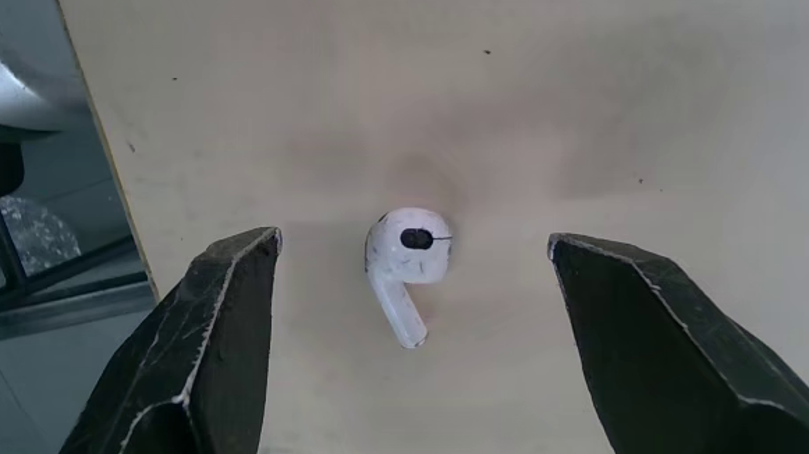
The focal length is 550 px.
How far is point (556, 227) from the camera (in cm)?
10.6
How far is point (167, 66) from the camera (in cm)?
10.2
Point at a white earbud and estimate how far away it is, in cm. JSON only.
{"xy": [407, 245], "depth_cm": 10.3}
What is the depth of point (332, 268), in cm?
11.1
